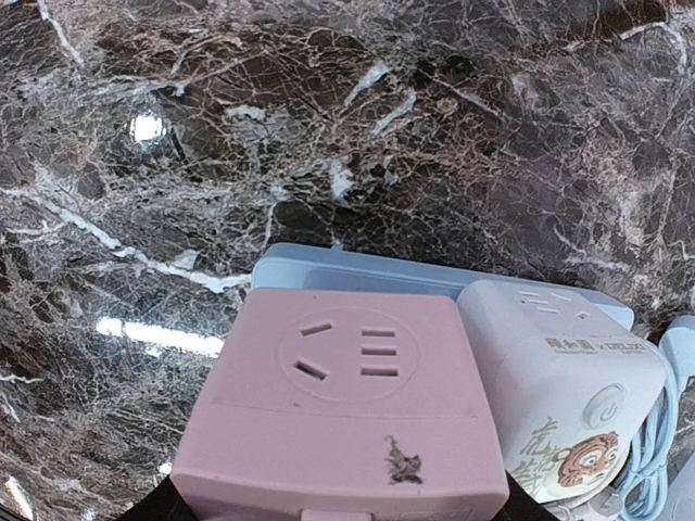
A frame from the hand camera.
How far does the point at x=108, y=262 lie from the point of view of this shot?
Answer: 0.155 m
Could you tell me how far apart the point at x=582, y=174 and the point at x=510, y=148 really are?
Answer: 0.041 m
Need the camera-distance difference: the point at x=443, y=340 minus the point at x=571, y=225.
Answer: -0.068 m
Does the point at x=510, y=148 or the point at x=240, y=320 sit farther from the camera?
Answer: the point at x=510, y=148
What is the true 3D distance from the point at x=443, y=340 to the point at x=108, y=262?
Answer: 0.153 m
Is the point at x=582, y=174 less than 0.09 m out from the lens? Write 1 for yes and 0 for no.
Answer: 0
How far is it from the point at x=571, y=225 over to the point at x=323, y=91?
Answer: 0.127 m
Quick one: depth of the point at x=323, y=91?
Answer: 0.134 m
